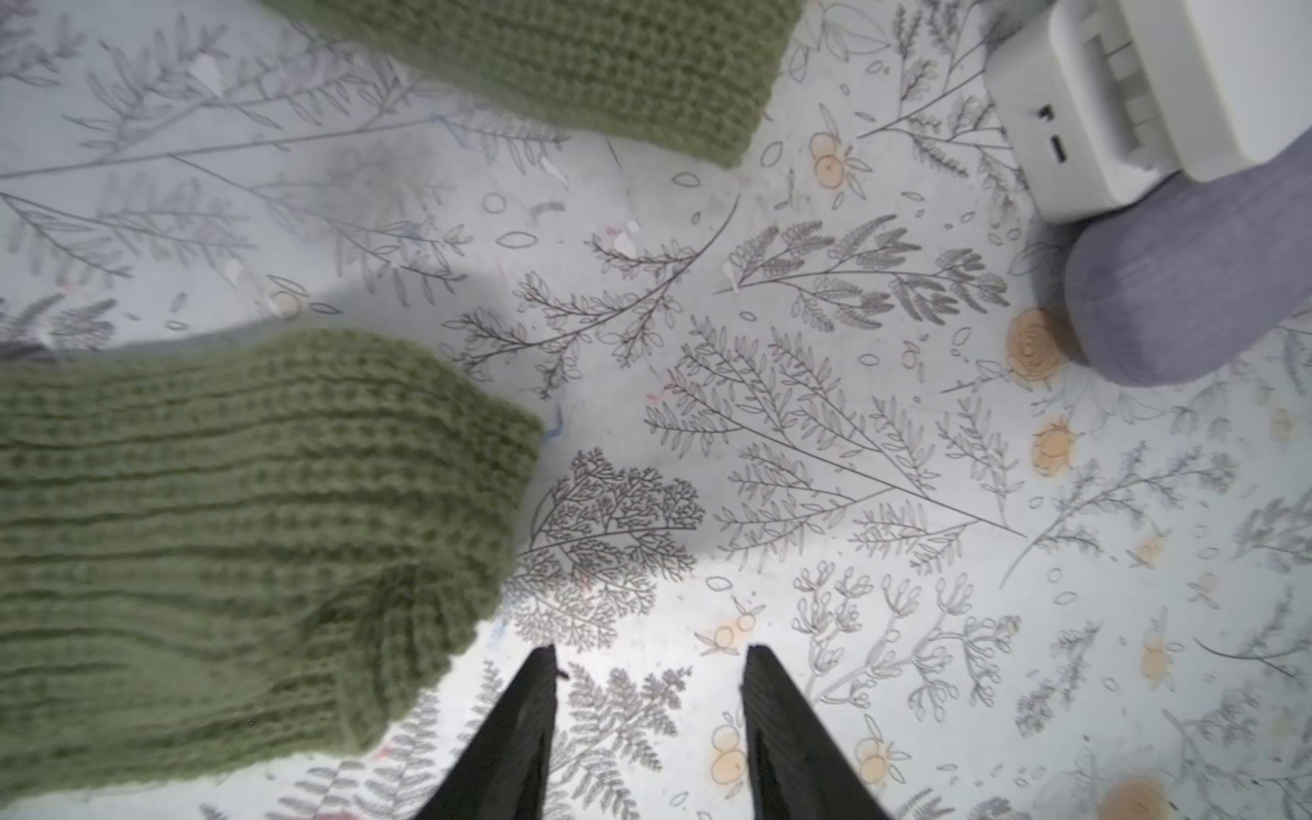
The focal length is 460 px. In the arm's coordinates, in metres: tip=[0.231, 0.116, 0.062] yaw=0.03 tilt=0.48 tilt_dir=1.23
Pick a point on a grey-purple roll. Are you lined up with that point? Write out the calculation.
Grey-purple roll: at (1193, 284)
Where the gripper would land: (621, 575)
Offset right in the image ≈ 0.179 m
Offset up in the image ≈ 0.089 m
Image right, in the arm's axes = (cos(yaw), sin(yaw)) = (cos(0.03), sin(0.03)) = (1.000, 0.030)
Image up, in the arm's axes = (-sin(yaw), cos(yaw)) = (-0.030, 1.000)
Move = offset right × image right + offset up × image up = 0.179 × (1.000, 0.030) + 0.089 × (-0.030, 1.000) = (0.176, 0.094) m
Goal = tip + move = (0.231, 0.116) + (0.176, 0.094) = (0.407, 0.210) m
Length of the move = √(0.176² + 0.094²) = 0.200 m
Lined up (within 0.02 m)? 0.200 ≥ 0.02, so no
